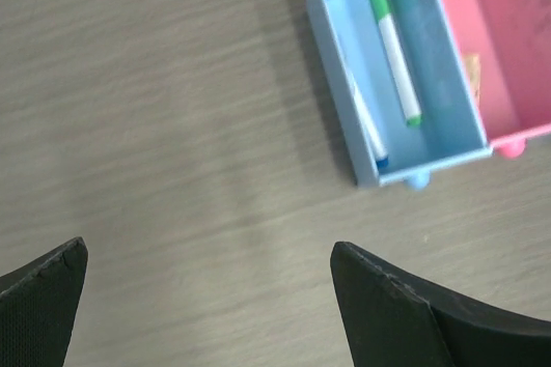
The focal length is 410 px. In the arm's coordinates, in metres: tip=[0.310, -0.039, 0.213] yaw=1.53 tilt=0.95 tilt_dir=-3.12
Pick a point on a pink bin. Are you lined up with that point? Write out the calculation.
Pink bin: at (501, 90)
Going straight down, the gripper lands at: (233, 233)
Gap right in the picture ≈ 0.223 m
Gap up in the picture ≈ 0.119 m
Picture right, in the arm's axes = (cos(yaw), sin(yaw)) = (cos(1.53), sin(1.53)) = (0.041, 0.999)
Picture up, in the arm's axes = (-sin(yaw), cos(yaw)) = (-0.999, 0.041)
Move = gap right × picture right + gap up × picture up = 0.223 × (0.041, 0.999) + 0.119 × (-0.999, 0.041) = (-0.110, 0.228) m
Target = tip + move = (0.310, -0.039) + (-0.110, 0.228) = (0.200, 0.189) m
Length of the move = √((-0.110)² + 0.228²) = 0.253 m
Lined up (within 0.02 m)? 0.253 ≥ 0.02, so no
